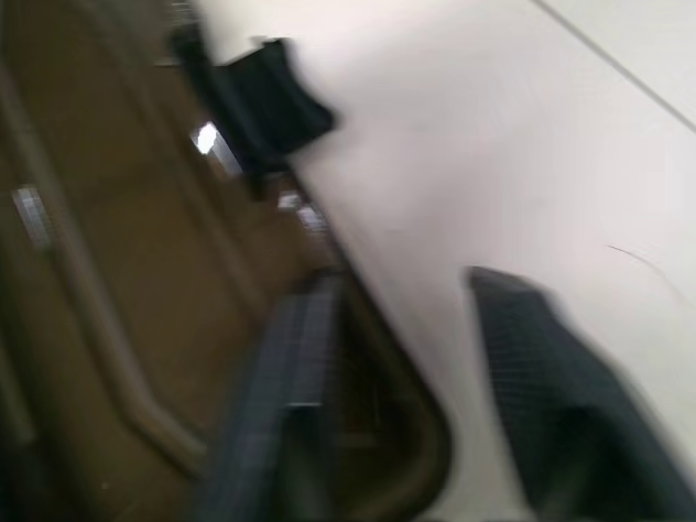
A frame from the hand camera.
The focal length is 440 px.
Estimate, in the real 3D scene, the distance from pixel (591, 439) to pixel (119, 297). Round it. about 10 centimetres
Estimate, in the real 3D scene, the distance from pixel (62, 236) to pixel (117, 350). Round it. about 3 centimetres
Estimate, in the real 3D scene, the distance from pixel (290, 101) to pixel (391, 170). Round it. about 3 centimetres
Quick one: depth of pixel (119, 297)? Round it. about 10 centimetres
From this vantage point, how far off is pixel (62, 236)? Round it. about 10 centimetres
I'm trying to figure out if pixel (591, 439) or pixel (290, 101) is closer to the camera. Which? pixel (591, 439)
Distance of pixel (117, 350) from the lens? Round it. about 10 centimetres
